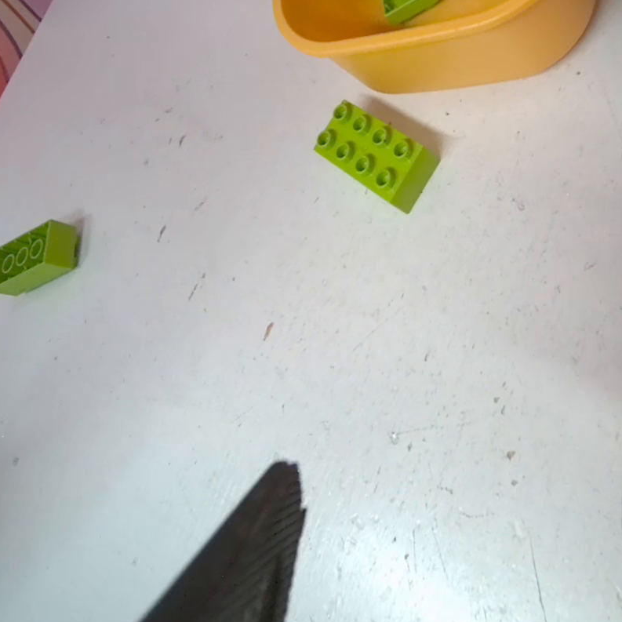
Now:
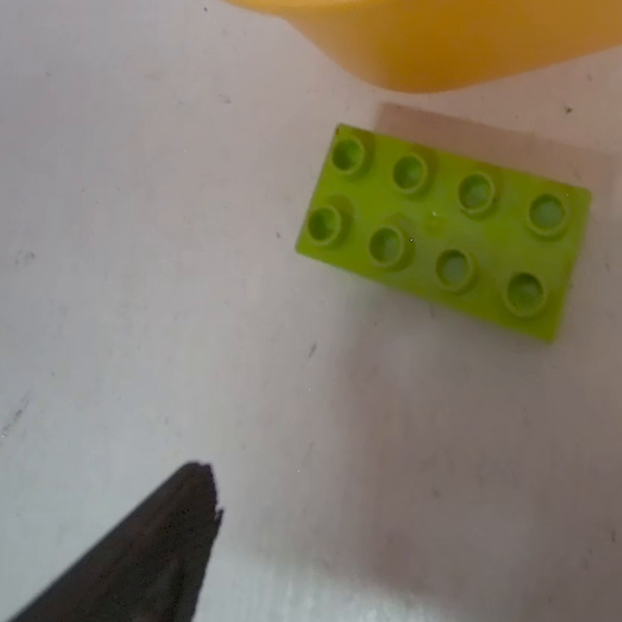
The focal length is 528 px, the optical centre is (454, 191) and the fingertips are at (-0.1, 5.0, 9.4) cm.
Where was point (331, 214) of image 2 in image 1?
[328, 135]
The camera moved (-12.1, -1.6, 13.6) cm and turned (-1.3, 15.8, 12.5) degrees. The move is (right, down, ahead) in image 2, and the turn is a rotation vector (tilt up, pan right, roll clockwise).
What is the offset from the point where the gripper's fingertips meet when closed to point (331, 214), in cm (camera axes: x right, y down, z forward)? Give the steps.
Match in image 1: (328, 135)
Lens distortion: small
With the camera's turn undone = (328, 135) rotated by (1.3, -15.8, -12.5) degrees = (147, 165)
Disparity in x = 147 - 331 = -184 px
Pixels from centre = 147 - 454 = -307 px
Depth = (focal length · move right - pixels from centre · move ahead) / disparity = (528 · (-12.1) - (-307) · 13.6) / (-184) = (-6388.8 - (-4175.2)) / (-184) = -2213.6 / (-184) = 12.0 cm
Right of the camera = (x - centre x) · depth / focal length = (331 - 454) · 12.0 / 528 = -2.8 cm
Down from the camera = (y - centre y) · depth / focal length = (214 - 191) · 12.0 / 528 = 0.5 cm
From the fingertips = (right, down, depth) - fingertips = (-2.8, 0.5, 12.0) - (-0.1, 5.0, 9.4) = (-2.7, -4.5, 2.6) cm
Is that point where the fingertips would close? no
